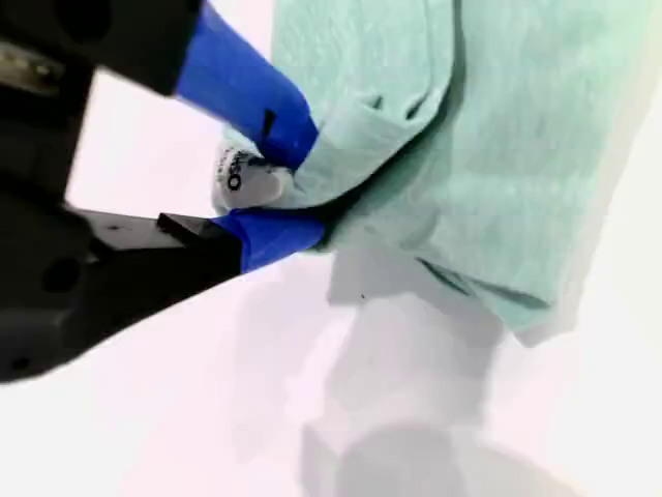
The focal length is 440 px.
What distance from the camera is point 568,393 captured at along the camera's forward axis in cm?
9.6

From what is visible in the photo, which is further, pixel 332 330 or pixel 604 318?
pixel 332 330

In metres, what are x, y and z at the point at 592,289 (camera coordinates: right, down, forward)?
(0.053, 0.012, 0.100)

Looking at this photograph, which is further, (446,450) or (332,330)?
(332,330)

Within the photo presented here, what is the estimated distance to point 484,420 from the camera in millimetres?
107

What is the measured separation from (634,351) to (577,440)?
0.02m

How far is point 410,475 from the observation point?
0.381 ft

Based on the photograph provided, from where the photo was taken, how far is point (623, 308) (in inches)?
3.74

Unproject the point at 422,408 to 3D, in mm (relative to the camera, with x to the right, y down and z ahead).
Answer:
(18, 49, 120)

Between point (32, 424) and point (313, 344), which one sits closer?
point (313, 344)

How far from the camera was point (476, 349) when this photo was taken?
11.4cm

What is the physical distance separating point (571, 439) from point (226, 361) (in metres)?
0.14

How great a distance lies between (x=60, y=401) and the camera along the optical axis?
0.27 meters

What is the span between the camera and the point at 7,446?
0.27 meters

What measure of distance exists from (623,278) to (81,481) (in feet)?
0.92

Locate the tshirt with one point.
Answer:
(497, 135)

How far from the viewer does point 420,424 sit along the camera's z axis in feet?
0.39

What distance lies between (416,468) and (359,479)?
2.0 centimetres
